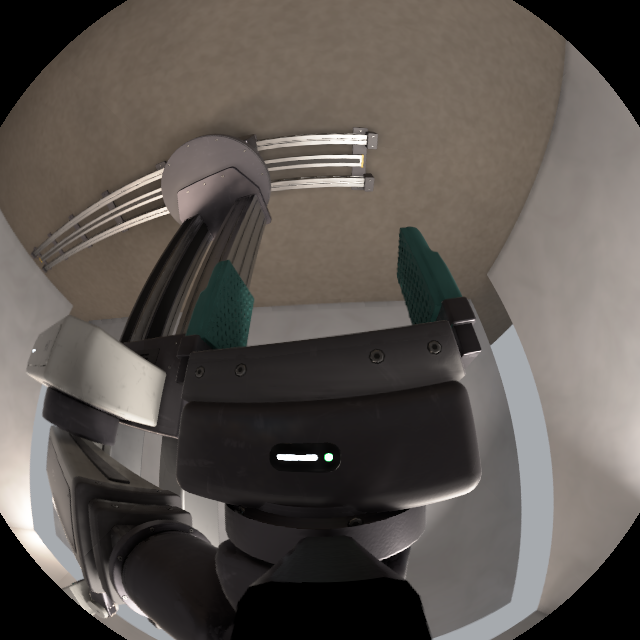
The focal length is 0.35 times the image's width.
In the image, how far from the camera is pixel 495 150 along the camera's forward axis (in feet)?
2.036

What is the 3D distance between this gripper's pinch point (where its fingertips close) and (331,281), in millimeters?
1315

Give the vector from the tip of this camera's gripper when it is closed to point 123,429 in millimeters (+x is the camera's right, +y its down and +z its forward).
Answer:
(-434, 274, 194)

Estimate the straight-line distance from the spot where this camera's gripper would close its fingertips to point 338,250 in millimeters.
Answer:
1148

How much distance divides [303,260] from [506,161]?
1290 millimetres

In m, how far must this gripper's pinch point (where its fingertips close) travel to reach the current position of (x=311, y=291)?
1.381

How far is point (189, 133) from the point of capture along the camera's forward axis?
0.597 meters

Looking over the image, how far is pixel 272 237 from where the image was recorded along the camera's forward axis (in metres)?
1.122

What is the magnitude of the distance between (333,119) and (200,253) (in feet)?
2.404

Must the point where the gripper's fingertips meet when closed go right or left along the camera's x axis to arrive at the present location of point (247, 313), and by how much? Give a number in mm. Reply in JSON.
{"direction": "left", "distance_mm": 44}

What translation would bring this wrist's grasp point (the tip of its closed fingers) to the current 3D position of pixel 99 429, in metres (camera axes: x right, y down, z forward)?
(-0.304, 0.183, 0.049)

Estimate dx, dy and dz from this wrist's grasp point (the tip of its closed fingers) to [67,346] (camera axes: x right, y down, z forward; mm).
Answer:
(-291, 62, 12)

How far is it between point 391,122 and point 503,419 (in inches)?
69.62

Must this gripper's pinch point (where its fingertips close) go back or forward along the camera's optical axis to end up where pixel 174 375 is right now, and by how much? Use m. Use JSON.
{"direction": "forward", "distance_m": 0.154}

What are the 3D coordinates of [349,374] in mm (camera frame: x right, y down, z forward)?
(8, 15, 62)

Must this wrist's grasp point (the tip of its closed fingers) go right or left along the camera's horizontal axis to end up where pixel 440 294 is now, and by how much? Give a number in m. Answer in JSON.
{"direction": "right", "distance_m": 0.048}

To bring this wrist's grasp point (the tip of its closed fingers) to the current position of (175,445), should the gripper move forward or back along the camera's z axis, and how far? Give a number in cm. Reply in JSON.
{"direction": "forward", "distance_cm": 13.5}

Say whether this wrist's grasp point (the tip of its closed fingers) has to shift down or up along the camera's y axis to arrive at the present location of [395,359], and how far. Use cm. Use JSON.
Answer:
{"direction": "down", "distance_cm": 4.3}

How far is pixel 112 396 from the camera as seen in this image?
0.180m

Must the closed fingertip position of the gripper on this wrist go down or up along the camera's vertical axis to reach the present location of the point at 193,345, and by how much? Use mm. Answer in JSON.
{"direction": "down", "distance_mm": 43}
